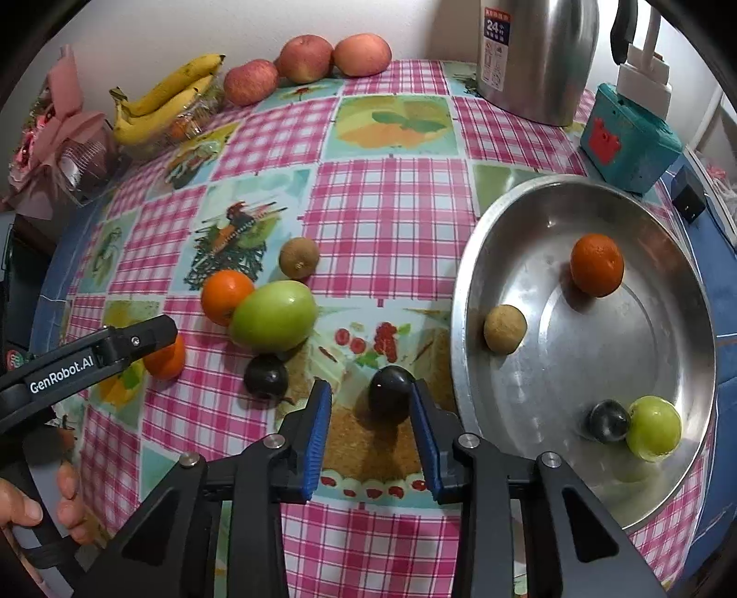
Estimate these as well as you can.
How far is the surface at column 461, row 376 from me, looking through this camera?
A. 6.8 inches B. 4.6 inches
B.
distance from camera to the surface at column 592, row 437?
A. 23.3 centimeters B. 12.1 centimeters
B.
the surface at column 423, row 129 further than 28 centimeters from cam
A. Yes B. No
B.
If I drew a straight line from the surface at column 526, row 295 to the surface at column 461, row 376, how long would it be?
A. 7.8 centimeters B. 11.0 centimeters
A.
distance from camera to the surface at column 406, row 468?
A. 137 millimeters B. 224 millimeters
A.
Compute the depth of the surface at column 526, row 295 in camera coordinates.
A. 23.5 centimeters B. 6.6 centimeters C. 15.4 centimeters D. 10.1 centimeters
C.
